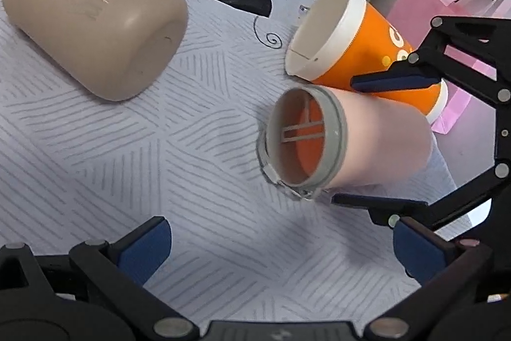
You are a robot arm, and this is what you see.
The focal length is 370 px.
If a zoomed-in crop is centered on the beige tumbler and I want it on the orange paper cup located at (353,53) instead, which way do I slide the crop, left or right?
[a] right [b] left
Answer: a
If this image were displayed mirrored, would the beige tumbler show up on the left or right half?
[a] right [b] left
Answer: a
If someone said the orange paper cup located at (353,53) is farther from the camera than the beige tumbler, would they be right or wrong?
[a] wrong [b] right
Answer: b
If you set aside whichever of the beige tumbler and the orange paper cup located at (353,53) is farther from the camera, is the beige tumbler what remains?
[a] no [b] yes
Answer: b
